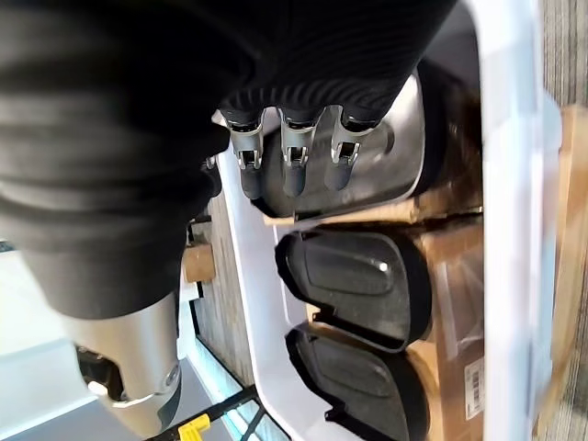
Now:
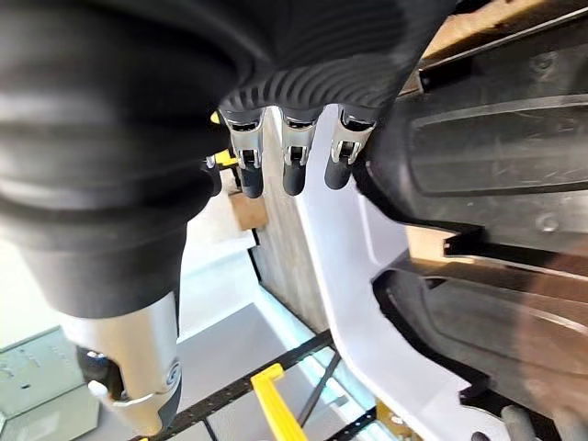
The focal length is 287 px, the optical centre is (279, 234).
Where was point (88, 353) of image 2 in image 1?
on the gripper
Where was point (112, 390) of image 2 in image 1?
on the gripper
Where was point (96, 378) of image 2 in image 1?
on the gripper
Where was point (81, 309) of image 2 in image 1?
on the gripper
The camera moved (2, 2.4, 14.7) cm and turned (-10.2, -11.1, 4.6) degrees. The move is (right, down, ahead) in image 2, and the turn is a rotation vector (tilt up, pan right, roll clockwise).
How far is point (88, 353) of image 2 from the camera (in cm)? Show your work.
Same point in image 1: it moves with the camera, so can't triangulate
Depth ≈ 6.7 cm
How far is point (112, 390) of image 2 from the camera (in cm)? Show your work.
Same point in image 1: it moves with the camera, so can't triangulate
Depth ≈ 7.2 cm
